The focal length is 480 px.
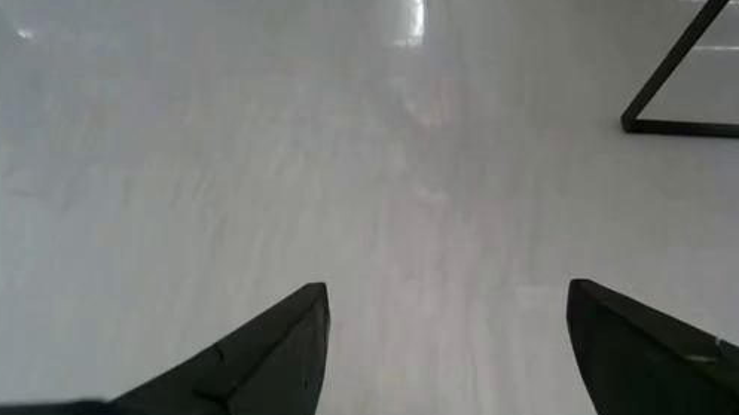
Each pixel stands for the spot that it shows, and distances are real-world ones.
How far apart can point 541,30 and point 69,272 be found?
0.32m

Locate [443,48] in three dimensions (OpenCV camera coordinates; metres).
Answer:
(0.050, -0.105, 0.323)

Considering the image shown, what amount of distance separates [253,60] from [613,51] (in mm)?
243

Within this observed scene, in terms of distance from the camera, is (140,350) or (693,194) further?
(693,194)

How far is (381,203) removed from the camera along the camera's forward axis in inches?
10.40

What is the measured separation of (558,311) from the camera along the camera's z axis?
0.781 feet

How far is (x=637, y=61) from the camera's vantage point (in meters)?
0.33

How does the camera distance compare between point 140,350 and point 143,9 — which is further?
point 143,9

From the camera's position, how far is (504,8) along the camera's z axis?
34.5cm

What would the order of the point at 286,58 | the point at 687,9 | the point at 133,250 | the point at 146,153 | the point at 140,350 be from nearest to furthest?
the point at 140,350 < the point at 133,250 < the point at 146,153 < the point at 286,58 < the point at 687,9

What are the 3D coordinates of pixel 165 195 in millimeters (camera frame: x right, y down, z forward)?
(-106, -6, 261)

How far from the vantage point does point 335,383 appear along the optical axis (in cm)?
21.9

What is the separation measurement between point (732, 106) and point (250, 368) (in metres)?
0.37

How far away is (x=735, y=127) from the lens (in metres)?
0.30

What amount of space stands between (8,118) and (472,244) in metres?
0.26

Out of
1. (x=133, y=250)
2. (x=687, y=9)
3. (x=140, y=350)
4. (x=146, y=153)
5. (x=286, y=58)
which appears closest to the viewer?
(x=140, y=350)

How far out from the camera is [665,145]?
29.3 cm

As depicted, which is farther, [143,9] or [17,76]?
[143,9]

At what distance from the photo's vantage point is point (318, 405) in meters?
0.21

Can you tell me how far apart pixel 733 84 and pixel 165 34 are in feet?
1.25

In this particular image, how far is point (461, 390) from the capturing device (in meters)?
0.22

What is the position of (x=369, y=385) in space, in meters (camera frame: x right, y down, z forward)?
(0.000, 0.081, 0.218)

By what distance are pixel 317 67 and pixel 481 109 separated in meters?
0.10
